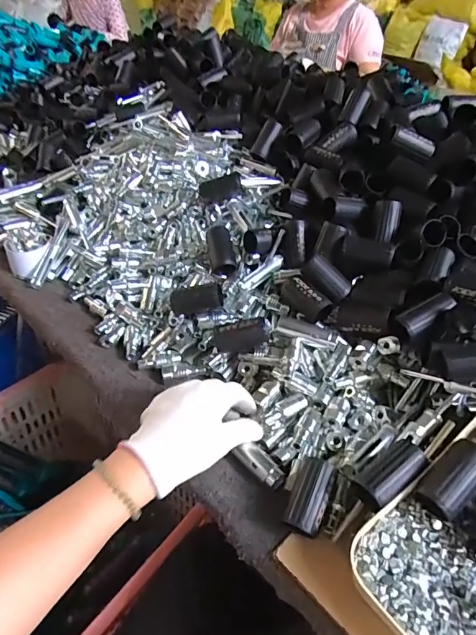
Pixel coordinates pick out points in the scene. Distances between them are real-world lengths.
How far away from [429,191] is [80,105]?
0.87 m

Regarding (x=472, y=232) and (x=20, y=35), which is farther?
(x=20, y=35)

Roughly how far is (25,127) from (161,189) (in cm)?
54.0

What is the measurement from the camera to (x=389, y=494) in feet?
1.13

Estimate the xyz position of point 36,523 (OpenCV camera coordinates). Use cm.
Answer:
(-15.5, 15.8, 32.3)

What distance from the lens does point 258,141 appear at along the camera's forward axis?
69.5 cm

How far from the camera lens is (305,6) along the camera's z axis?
1.80m

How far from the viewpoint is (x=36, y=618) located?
1.034 ft

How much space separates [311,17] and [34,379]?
178.1 centimetres

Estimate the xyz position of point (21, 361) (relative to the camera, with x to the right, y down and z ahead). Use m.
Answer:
(-0.428, 0.087, 0.833)

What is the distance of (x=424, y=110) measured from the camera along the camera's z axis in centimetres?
65.1

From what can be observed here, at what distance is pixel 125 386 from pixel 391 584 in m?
0.33

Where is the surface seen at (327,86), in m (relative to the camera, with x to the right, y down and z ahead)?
(0.155, -0.402, 0.731)

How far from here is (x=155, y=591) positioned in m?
0.54

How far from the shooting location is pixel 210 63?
0.88 m

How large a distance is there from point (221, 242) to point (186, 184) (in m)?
0.17

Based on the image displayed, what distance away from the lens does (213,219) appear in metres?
0.63

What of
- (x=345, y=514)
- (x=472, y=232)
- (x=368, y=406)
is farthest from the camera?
(x=472, y=232)

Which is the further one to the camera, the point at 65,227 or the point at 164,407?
the point at 65,227

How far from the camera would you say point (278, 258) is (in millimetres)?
582

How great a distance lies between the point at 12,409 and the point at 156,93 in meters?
0.72

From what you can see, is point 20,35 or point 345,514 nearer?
point 345,514

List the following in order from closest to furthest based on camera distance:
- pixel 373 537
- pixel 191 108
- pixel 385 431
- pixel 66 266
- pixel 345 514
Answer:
pixel 373 537 → pixel 345 514 → pixel 385 431 → pixel 66 266 → pixel 191 108
